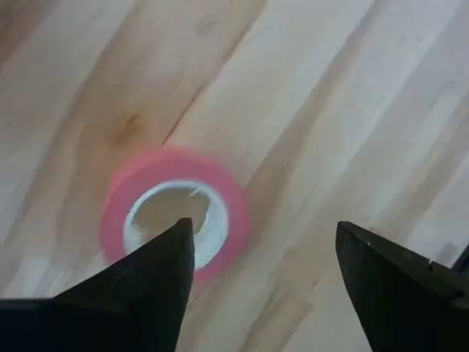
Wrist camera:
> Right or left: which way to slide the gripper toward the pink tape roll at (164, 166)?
Left, judging by the image.
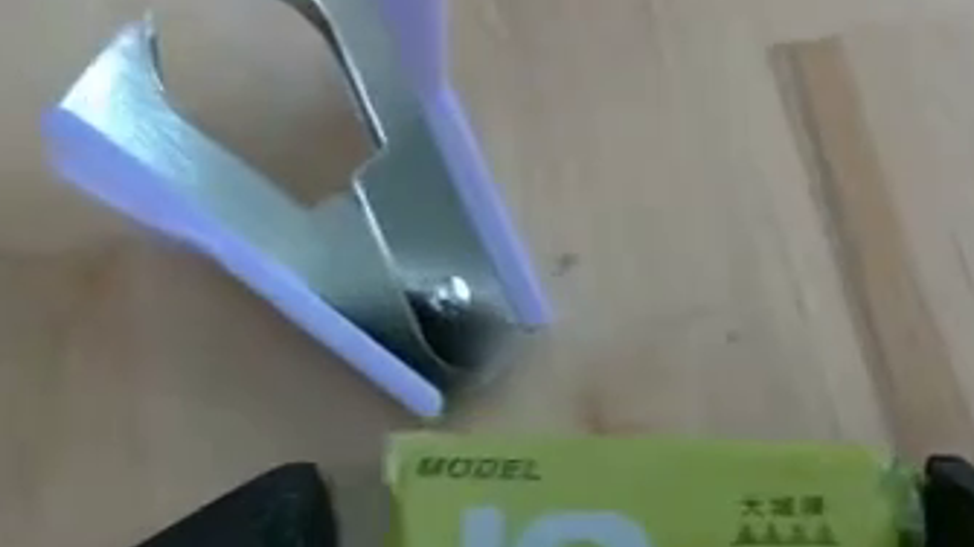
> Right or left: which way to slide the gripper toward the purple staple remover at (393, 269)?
Left, judging by the image.
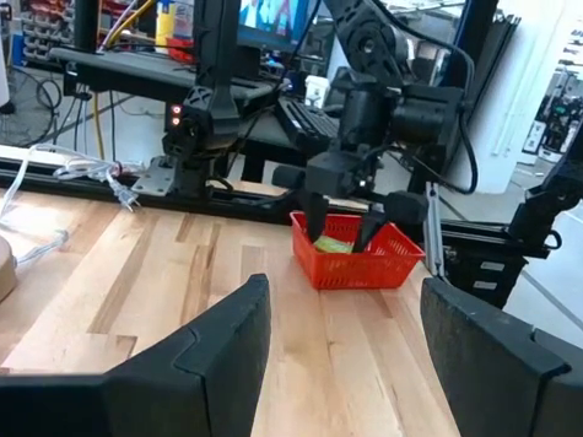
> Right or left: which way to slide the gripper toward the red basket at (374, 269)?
Right, judging by the image.
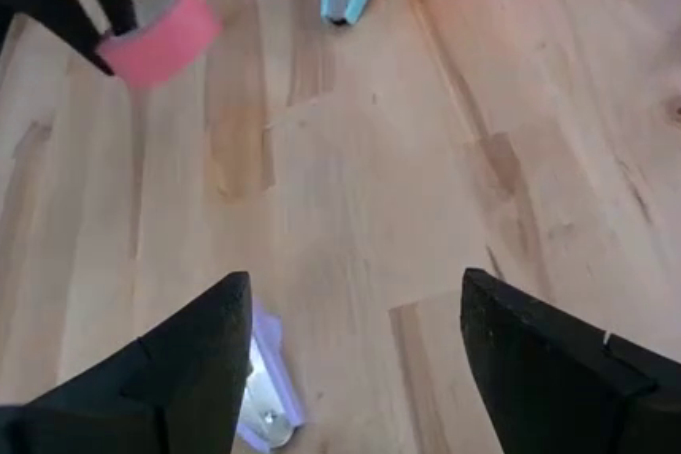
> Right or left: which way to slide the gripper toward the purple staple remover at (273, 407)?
Left, judging by the image.
